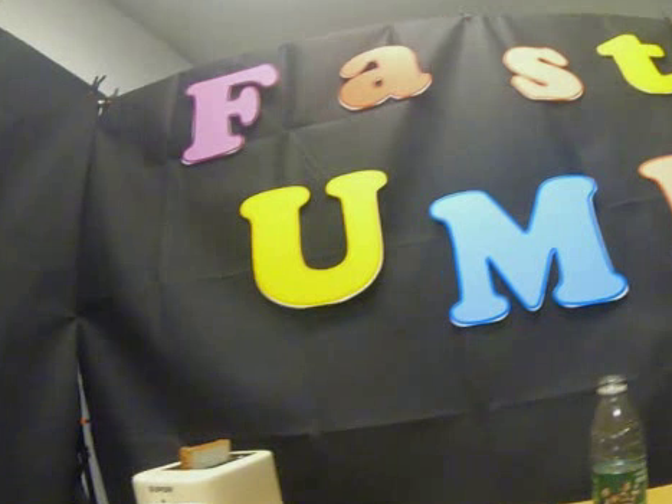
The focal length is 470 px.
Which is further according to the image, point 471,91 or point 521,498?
point 471,91

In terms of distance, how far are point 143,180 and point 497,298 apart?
2.778 feet

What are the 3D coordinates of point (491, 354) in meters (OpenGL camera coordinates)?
(0.253, -0.187, -0.721)

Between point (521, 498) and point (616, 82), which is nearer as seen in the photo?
point (521, 498)

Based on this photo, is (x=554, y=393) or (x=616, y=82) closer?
(x=554, y=393)

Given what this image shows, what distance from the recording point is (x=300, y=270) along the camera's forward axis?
0.870 meters

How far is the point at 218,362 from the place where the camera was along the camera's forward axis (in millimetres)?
835

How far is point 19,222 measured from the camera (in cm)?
85.4

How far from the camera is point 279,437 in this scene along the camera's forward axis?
756 millimetres

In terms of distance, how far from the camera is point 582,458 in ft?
2.001

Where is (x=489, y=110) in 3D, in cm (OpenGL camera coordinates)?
(30.6, 35.4, -91.7)

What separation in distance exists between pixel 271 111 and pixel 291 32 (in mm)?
810

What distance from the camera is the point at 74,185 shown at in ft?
3.384

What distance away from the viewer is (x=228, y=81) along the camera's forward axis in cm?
113.4

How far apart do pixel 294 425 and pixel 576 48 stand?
114.9 centimetres

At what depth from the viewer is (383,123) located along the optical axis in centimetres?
96.5

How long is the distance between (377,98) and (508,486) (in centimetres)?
91.6
